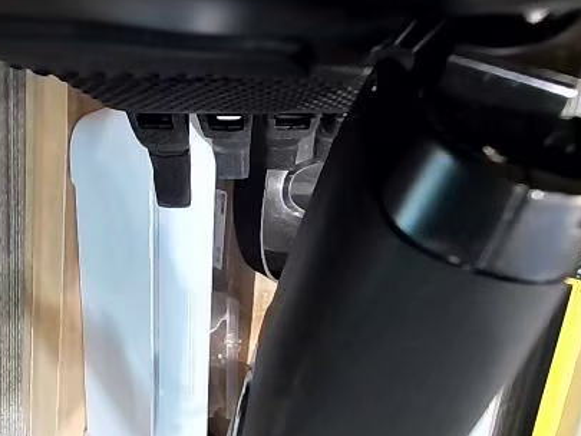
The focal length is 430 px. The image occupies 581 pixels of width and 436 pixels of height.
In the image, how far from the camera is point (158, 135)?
12.6cm

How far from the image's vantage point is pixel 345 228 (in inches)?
2.66

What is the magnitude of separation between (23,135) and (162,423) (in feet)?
1.527

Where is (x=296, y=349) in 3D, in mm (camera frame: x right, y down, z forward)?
(1, 23, 80)

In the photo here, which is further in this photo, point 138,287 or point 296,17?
point 138,287

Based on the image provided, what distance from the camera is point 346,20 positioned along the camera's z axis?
5.6 centimetres

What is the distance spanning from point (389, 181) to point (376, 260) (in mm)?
12

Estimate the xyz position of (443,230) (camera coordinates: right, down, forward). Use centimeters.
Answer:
(2.1, 0.2, 6.1)

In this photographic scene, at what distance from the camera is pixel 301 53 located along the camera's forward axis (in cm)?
6.2

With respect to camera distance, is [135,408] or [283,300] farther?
[135,408]

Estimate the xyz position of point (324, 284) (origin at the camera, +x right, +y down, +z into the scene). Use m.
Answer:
(0.005, 0.011, 0.072)

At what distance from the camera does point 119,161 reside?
253 mm

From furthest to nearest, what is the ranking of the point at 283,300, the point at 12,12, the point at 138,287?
the point at 138,287 → the point at 283,300 → the point at 12,12

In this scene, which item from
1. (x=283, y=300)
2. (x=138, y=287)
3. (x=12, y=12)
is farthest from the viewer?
(x=138, y=287)

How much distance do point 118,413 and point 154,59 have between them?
1.095 ft

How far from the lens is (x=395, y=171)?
0.203ft

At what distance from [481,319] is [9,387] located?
29.04 inches

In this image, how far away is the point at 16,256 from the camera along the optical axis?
0.581 metres

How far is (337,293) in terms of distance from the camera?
0.071 metres

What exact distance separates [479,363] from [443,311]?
0.039 feet

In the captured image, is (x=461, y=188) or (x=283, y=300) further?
(x=283, y=300)

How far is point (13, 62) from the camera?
65mm
